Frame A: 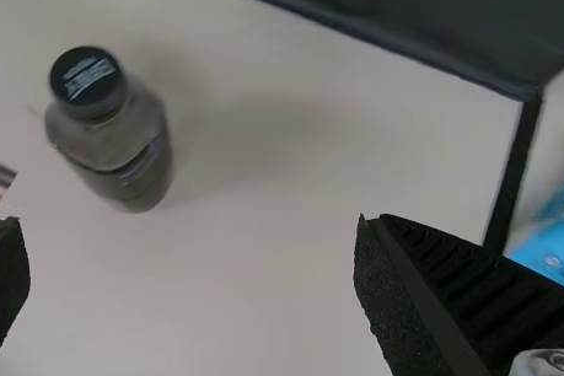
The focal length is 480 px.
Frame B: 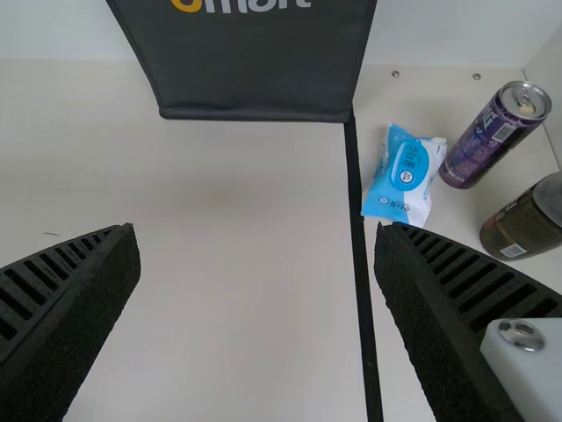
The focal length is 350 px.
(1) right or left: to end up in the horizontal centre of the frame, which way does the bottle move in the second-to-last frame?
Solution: Right
